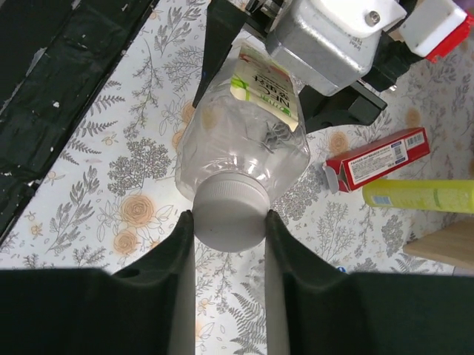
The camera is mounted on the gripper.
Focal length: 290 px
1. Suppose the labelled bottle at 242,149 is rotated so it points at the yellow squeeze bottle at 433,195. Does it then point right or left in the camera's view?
Right
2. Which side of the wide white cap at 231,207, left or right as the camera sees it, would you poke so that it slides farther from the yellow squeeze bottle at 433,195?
Right
